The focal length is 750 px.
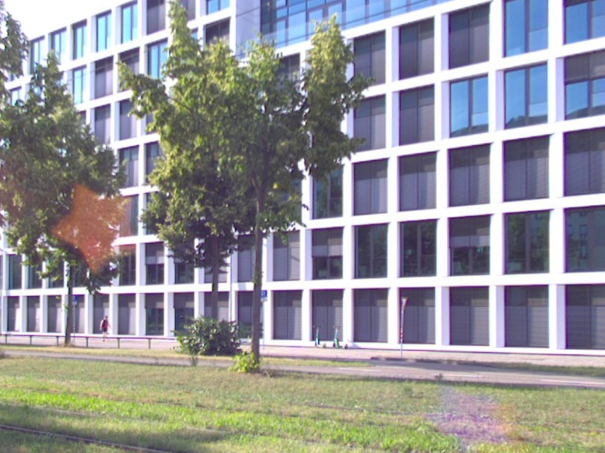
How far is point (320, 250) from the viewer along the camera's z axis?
4322 cm

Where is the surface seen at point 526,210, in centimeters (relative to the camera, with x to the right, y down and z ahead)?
(1027, -64, 3728)

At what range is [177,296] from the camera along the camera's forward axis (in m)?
48.7

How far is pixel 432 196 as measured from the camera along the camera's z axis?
4024 centimetres

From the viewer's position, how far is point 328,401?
495 inches

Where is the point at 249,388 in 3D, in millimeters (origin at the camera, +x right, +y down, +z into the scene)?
(-1050, 3121, 14603)

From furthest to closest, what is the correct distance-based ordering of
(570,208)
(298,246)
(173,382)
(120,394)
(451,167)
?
1. (298,246)
2. (451,167)
3. (570,208)
4. (173,382)
5. (120,394)

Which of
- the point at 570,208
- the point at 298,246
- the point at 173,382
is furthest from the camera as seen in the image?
the point at 298,246

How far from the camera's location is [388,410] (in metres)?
11.6

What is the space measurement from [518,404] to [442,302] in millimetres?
27271

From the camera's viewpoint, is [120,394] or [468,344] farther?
[468,344]

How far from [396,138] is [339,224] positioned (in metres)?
5.36

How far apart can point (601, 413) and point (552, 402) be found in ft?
2.88

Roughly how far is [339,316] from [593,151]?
1476 cm

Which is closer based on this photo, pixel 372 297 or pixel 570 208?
pixel 570 208

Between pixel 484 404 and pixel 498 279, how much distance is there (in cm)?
2638

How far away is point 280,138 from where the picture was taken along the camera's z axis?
1634 centimetres

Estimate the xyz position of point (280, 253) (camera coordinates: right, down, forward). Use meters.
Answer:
(-1.40, 1.61, 44.83)

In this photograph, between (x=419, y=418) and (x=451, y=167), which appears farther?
(x=451, y=167)

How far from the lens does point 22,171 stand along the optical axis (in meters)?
20.7

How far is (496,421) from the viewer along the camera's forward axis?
33.1ft

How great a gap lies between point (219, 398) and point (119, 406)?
2.20 metres

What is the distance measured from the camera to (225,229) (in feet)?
95.8
